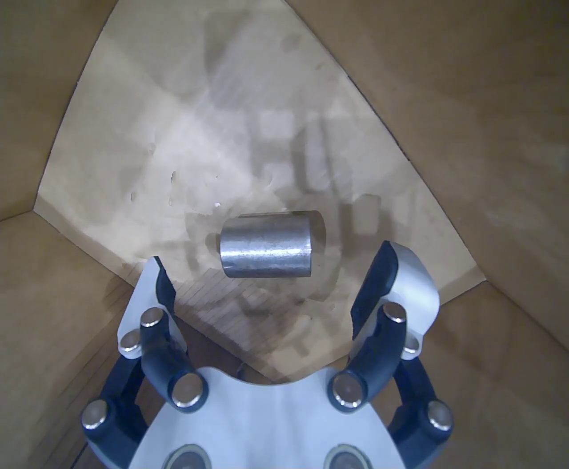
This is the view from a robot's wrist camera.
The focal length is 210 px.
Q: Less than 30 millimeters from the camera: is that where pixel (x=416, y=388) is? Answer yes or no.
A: No.
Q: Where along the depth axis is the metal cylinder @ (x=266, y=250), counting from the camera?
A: About 128 millimeters.
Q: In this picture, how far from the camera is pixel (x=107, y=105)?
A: About 124 millimeters.
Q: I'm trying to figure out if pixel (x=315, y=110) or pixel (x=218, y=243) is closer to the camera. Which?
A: Pixel (x=315, y=110).
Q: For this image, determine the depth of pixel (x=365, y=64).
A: About 87 millimeters.
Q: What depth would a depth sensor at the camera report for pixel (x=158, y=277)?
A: About 100 millimeters.
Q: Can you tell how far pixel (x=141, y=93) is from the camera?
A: About 121 millimeters.
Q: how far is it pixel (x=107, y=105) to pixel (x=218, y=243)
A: About 112 millimeters.
